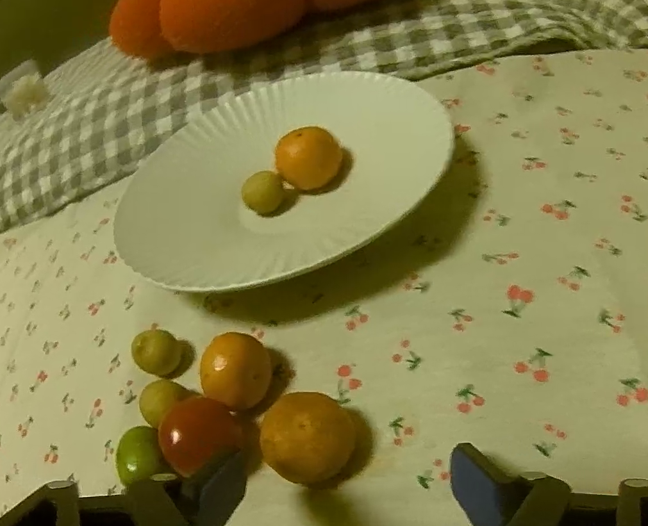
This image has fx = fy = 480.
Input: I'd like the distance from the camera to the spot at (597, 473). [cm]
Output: 13.7 centimetres
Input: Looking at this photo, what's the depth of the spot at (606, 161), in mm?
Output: 245 millimetres
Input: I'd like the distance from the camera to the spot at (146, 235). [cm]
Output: 27.2 centimetres
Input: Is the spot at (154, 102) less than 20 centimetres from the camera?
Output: Nope
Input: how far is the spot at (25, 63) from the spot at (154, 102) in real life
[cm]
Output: 33.7 centimetres
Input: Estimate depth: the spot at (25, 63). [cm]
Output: 54.3 centimetres
